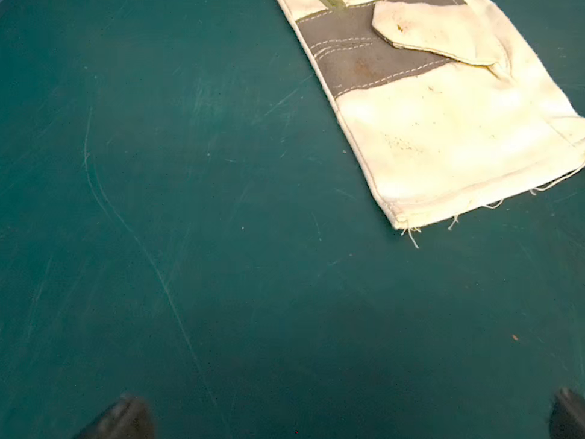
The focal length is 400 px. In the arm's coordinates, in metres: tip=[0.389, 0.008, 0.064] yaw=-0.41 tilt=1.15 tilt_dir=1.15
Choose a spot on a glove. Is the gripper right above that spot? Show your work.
Glove: pixel (462, 126)
Spot straight below the gripper: (346, 433)
Error right in the picture ≈ 0.059 m
Error up in the picture ≈ 0.127 m
Picture right, in the arm's axes = (cos(yaw), sin(yaw)) = (cos(-0.41), sin(-0.41)) = (0.917, -0.399)
Picture up, in the arm's axes = (-sin(yaw), cos(yaw)) = (0.399, 0.917)
Move = error right × picture right + error up × picture up = 0.059 × (0.917, -0.399) + 0.127 × (0.399, 0.917) = (0.105, 0.093) m
Target = tip + move = (0.389, 0.008) + (0.105, 0.093) = (0.494, 0.101) m
Distance to move = √(0.105² + 0.093²) = 0.140 m
Lined up (within 0.02 m)? 0.140 ≥ 0.02, so no
